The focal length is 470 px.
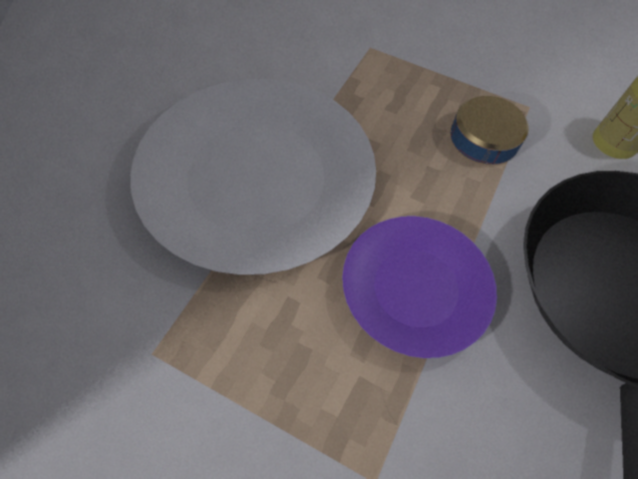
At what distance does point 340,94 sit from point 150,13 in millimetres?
310

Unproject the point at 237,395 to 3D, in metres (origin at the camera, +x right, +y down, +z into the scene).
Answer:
(-0.073, 0.140, 0.422)

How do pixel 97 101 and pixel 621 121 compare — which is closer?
pixel 621 121

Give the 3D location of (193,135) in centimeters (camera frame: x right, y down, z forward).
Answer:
(-14.8, -12.3, 55.6)

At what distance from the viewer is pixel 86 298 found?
462 mm

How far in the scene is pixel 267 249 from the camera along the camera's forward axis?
48.1 cm

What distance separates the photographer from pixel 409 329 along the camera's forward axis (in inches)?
17.73

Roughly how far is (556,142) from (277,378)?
0.442 metres

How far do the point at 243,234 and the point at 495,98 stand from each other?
0.343 m

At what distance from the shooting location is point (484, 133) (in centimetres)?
53.9

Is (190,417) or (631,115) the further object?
(631,115)

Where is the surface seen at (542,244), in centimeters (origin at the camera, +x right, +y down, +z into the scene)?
(24.1, 0.6, 50.5)

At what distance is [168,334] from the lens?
44.7 centimetres

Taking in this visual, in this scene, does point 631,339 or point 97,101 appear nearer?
point 631,339

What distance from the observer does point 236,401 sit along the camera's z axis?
41.9 cm

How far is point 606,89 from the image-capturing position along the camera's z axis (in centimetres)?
63.2

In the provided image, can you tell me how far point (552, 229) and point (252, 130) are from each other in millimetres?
362

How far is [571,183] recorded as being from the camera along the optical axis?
50.1 cm

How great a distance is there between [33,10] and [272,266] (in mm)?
547

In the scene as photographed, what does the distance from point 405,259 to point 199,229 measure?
0.714 ft

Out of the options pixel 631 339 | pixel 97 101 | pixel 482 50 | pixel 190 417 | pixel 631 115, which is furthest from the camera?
pixel 482 50

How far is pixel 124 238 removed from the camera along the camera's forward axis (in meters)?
0.496

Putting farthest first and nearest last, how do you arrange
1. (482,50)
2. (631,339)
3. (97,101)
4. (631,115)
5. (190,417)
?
(482,50)
(97,101)
(631,115)
(631,339)
(190,417)
